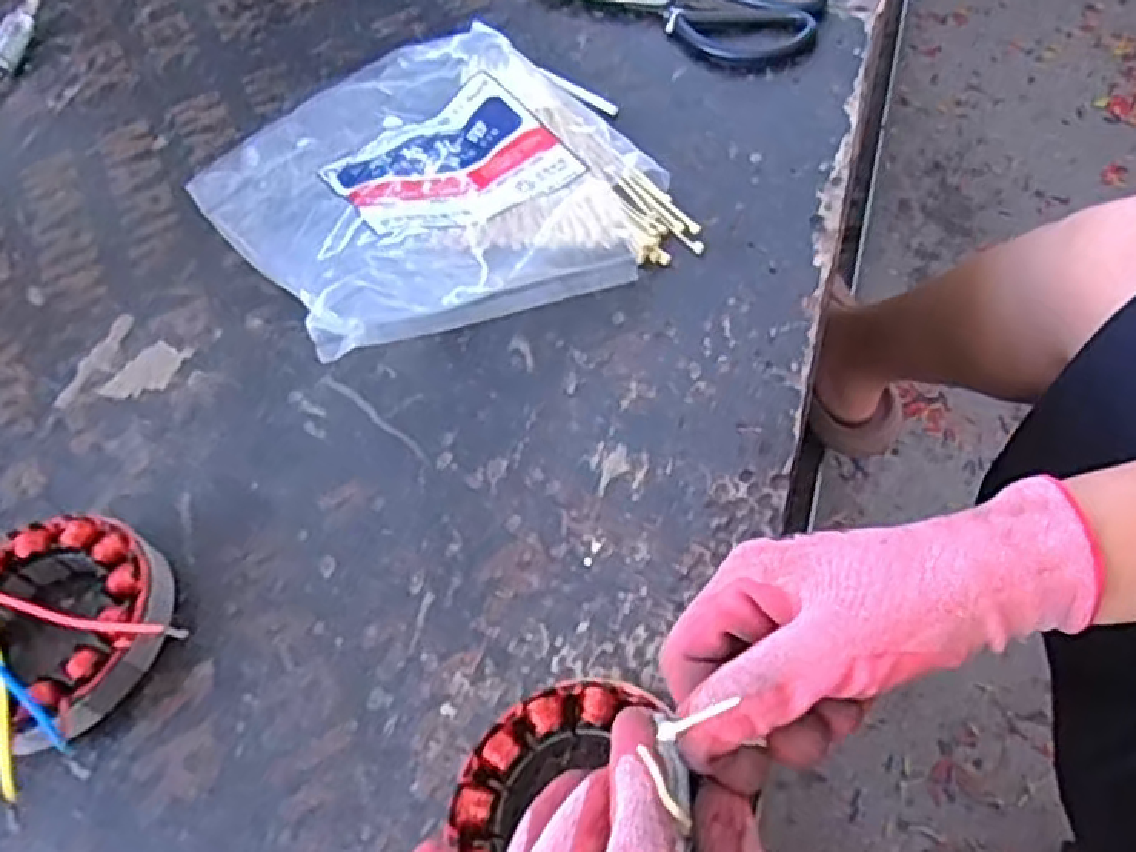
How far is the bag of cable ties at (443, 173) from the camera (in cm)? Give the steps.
Edge pixels: (316, 357), (657, 162)
True size ≈ 21.2 cm
Size in the image = √((657 − 316)² + (357 − 162)²) = 393 px
Focal length ≈ 930 px
Depth = focal length × true size ÷ size in the image = 930 × 21.2 ÷ 393 = 50.2 cm
